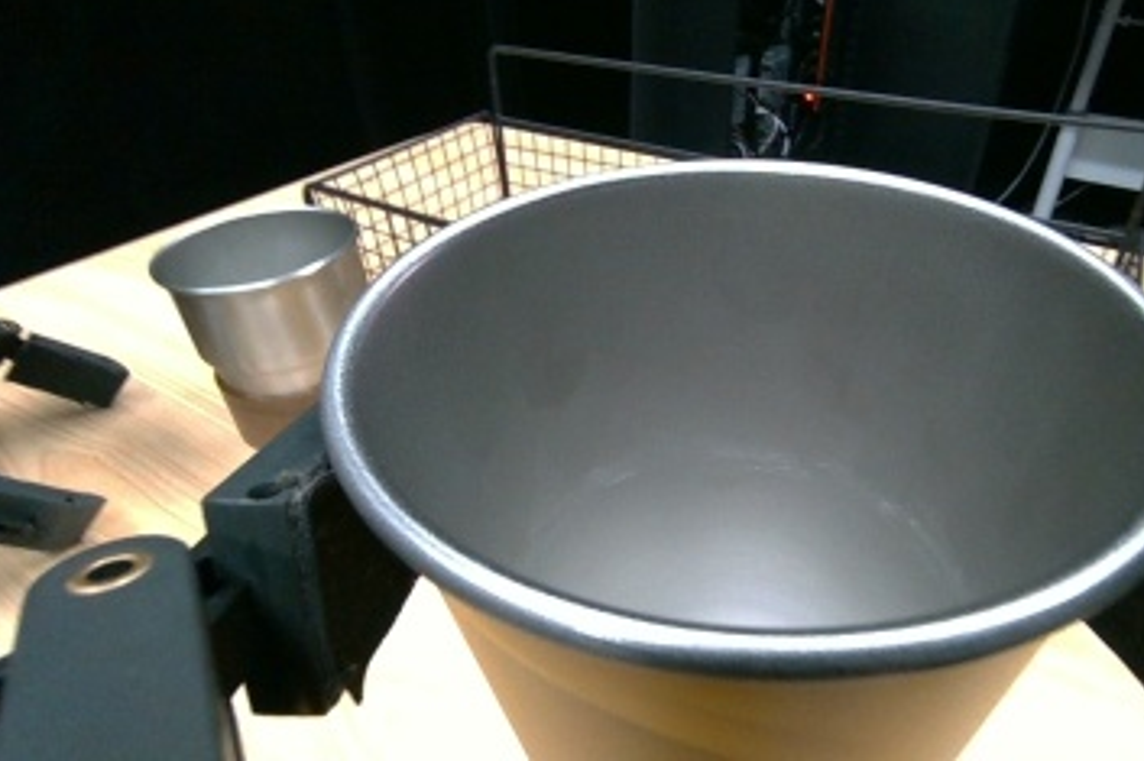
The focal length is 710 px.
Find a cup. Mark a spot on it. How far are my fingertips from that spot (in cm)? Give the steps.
Where the fingertips would meet: pixel (719, 413), depth ≈ 11.2 cm
Cup: pixel (267, 318), depth ≈ 27.0 cm
Ahead = object depth - fingertip depth = 27.0 - 11.2 = 15.8 cm
Right of the fingertips ≈ -16.1 cm
Down from the fingertips ≈ -2.7 cm
Distance = sqrt(ahead^2 + right^2 + down^2) = sqrt(15.8^2 + (-16.1)^2 + (-2.7)^2) = 22.7 cm
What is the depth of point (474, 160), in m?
0.60
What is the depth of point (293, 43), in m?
1.07
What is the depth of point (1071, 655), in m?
0.22
